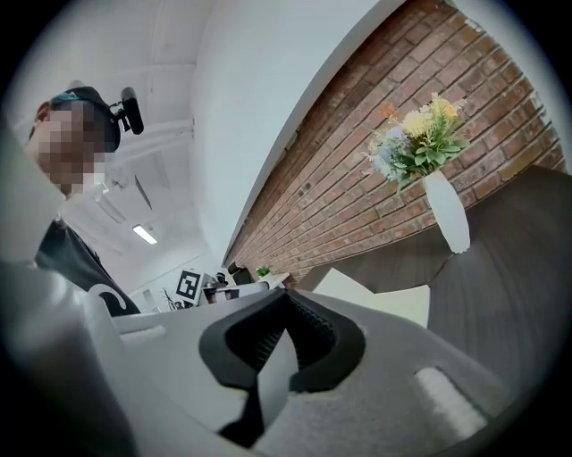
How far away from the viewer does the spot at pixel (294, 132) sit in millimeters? around 600 mm
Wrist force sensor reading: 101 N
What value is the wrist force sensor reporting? 101 N
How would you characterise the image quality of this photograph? The image is somewhat soft, with strong fisheye distortion and dark corners.
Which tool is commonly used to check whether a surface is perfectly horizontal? A spirit level.
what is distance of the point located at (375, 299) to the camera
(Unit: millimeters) around 295 mm
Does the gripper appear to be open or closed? It appears to be open.
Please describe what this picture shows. A wide-angle view over a gripper shows a white vase of colourful flowers on a dark surface beside a brick wall, with a person wearing a cap on the left.
